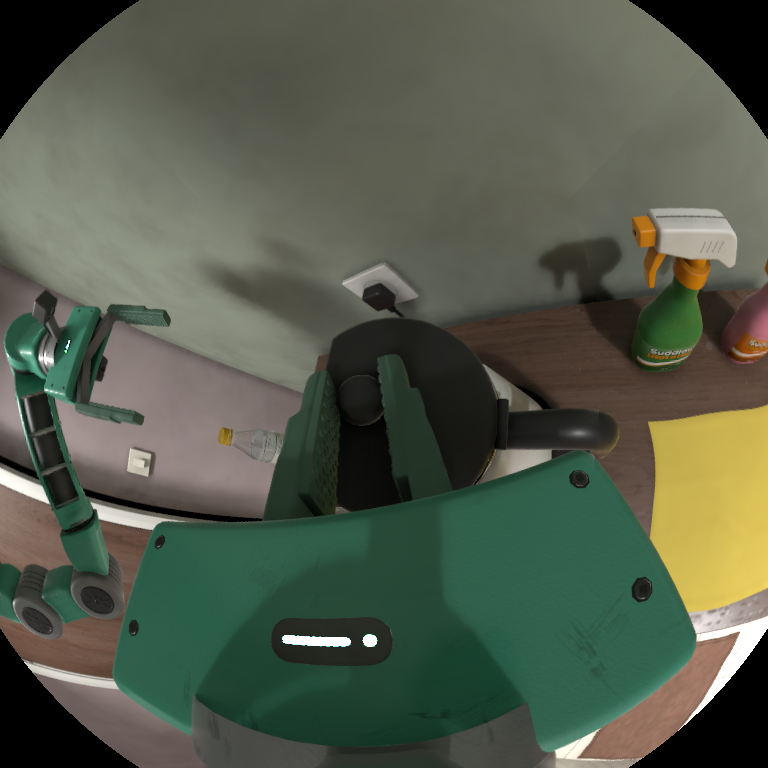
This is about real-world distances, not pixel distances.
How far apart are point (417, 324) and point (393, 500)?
99 millimetres

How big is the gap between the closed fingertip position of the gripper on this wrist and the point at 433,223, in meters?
0.215

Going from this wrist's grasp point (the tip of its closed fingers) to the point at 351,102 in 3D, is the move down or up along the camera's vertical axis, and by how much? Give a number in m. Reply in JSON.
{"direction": "up", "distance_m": 0.217}

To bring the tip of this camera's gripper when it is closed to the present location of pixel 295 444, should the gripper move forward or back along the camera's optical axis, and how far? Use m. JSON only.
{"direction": "back", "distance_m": 0.060}

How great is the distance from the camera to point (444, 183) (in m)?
0.208

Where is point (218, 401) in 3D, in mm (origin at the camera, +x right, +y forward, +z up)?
(-644, 933, -68)

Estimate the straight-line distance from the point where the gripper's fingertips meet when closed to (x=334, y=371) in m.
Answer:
0.017

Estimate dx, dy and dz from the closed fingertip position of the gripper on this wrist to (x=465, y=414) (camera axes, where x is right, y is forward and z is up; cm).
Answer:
(5.6, -0.8, -2.4)

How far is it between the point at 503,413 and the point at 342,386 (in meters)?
0.086

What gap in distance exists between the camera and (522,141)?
0.143 meters

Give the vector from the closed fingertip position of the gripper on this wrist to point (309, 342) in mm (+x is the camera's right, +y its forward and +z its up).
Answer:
(-167, 500, 93)

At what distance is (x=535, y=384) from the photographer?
329mm

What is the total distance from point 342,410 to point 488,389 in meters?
0.079

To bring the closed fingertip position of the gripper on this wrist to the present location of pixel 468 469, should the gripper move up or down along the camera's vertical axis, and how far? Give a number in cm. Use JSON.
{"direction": "down", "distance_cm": 5.2}

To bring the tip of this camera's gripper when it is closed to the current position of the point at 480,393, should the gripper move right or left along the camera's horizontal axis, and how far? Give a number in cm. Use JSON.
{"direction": "right", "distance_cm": 6.6}

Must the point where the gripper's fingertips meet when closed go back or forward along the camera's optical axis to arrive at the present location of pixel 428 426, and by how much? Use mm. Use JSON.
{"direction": "back", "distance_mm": 65}

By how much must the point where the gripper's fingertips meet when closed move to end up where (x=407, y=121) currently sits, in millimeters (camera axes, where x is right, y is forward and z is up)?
(33, 5, 205)

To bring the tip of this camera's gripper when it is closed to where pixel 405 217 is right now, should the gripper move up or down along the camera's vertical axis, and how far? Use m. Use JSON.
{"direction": "up", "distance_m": 0.173}

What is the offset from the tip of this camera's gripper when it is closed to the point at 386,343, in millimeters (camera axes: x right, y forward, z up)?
(15, 9, 15)

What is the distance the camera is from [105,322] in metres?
0.196
